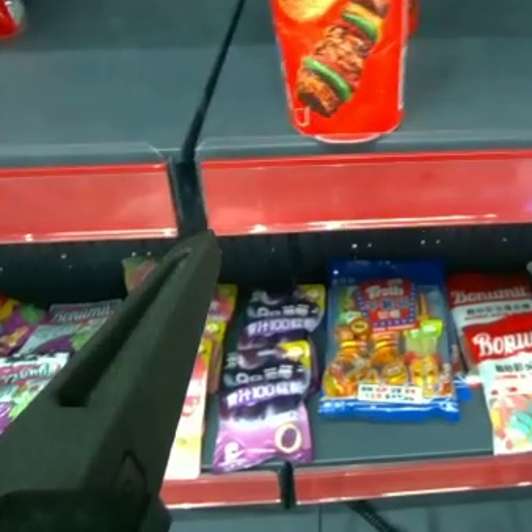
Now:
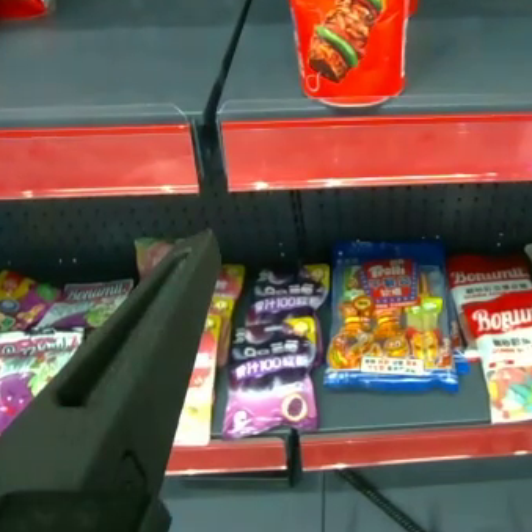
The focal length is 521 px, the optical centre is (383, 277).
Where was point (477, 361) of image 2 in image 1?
[479, 388]
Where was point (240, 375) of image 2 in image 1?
[232, 403]
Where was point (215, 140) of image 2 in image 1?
[195, 180]
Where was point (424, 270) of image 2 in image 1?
[423, 290]
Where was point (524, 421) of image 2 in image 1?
[529, 451]
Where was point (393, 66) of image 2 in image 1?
[389, 99]
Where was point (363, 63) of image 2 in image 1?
[356, 96]
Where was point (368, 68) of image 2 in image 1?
[361, 101]
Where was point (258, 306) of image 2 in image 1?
[250, 329]
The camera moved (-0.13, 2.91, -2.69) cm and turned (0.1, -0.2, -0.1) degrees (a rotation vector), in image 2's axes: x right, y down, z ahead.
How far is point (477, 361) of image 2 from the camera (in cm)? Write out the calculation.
Same point in image 1: (479, 388)
Lens distortion: small
Without the rotation = (479, 388) rotated by (-0.1, 0.2, 0.1) degrees = (481, 389)
Disparity in y = 389 − 361 = 28 px
Pixels from centre = 389 − 277 = 112 px
Depth = (focal length × move down − pixels from centre × move ahead) / disparity = (521 × 2.91 − 112 × (-2.69)) / 28 = (1516.11 − (-301.28)) / 28 = 1817.39 / 28 = 64.9 cm
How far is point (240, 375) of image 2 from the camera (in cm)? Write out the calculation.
Same point in image 1: (232, 403)
Lens distortion: small
Without the rotation = (232, 403) rotated by (-0.1, 0.2, 0.1) degrees = (234, 404)
Disparity in y = 404 − 375 = 29 px
Pixels from centre = 404 − 277 = 127 px
Depth = (focal length × move down − pixels from centre × move ahead) / disparity = (521 × 2.91 − 127 × (-2.69)) / 29 = (1516.11 − (-341.63)) / 29 = 1857.74 / 29 = 64.1 cm
